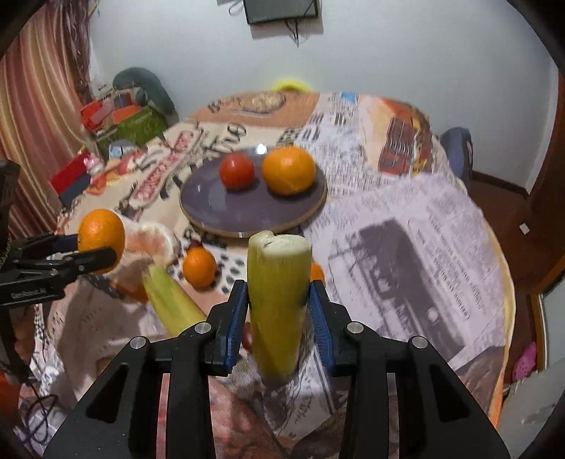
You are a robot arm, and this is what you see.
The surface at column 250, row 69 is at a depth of 106 cm.
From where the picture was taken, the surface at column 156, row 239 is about 24 cm away.
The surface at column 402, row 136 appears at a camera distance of 36 cm.
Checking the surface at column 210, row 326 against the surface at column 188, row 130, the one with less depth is the surface at column 210, row 326.
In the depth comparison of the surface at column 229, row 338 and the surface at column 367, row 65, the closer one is the surface at column 229, row 338.
